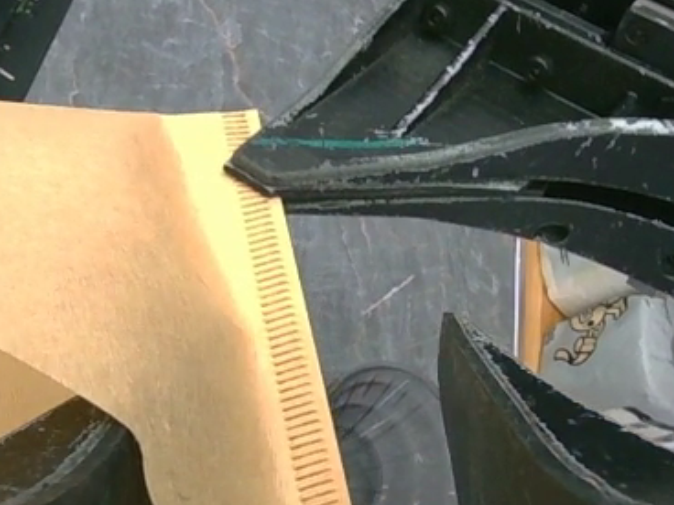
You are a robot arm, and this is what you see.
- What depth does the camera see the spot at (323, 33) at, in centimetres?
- Depth: 70 centimeters.
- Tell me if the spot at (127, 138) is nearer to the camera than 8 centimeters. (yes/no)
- No.
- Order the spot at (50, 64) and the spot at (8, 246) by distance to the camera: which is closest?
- the spot at (8, 246)
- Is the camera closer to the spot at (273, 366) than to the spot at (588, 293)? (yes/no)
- Yes.
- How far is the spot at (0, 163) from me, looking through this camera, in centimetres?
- The camera is 15 centimeters from the spot at (0, 163).
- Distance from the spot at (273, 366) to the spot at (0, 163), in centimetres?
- Approximately 6 centimeters.
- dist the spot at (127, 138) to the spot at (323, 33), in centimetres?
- Around 56 centimeters, point to point.
